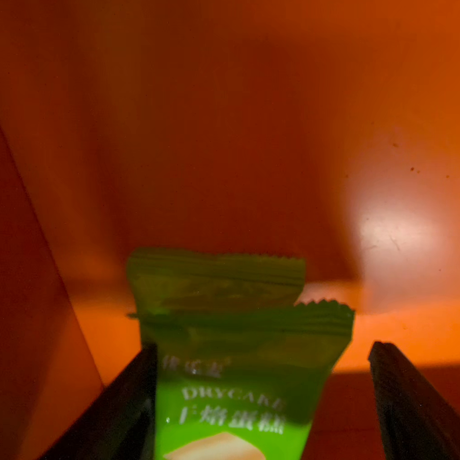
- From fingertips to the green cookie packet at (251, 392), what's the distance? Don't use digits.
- Two centimetres
